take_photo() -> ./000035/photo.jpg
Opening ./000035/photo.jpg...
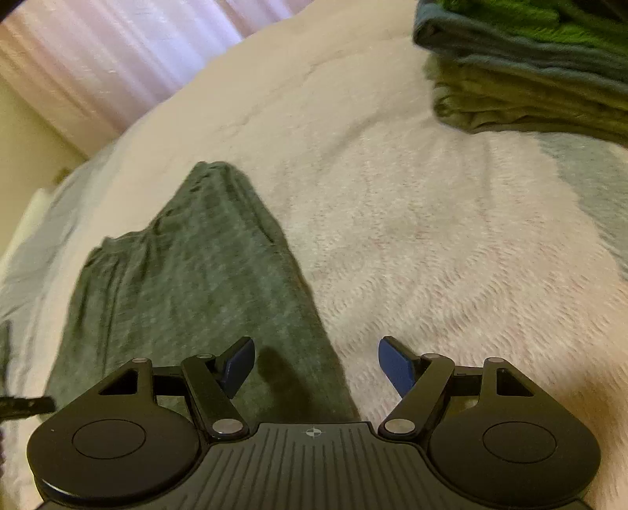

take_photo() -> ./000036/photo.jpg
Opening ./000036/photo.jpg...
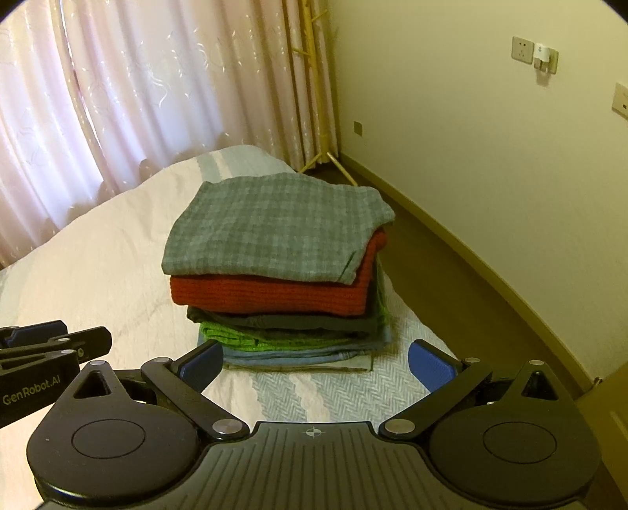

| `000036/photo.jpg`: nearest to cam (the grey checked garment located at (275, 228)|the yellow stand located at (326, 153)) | the grey checked garment |
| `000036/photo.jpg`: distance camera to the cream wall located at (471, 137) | 86cm |
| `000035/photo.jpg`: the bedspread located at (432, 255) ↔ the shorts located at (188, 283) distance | 17cm |
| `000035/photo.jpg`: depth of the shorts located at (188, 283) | 21cm |
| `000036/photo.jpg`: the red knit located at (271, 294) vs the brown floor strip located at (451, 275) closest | the red knit |
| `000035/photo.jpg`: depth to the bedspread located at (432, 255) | 14cm |
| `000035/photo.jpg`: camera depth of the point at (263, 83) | 37cm |
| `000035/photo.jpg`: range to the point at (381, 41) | 26cm |
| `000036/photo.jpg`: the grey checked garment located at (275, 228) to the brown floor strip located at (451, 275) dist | 115cm |
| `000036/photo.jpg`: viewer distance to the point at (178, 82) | 101cm |
